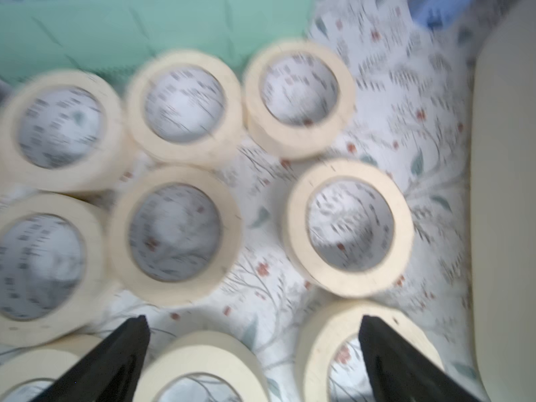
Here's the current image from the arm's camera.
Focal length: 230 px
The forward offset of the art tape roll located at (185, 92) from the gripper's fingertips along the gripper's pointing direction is 9 inches.
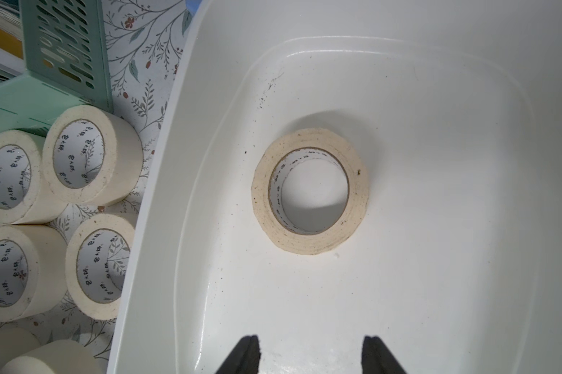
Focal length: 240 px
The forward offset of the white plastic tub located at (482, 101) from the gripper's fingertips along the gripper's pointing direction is 8 inches.
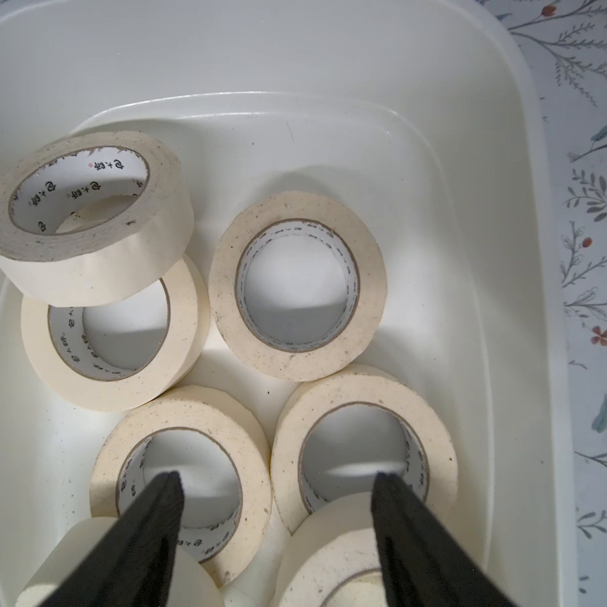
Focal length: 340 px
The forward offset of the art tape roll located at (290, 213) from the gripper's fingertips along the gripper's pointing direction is 7 inches.
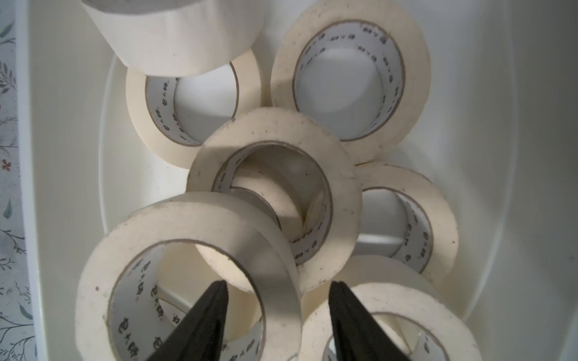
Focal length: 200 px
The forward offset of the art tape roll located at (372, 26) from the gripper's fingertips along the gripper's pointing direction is 5 inches.
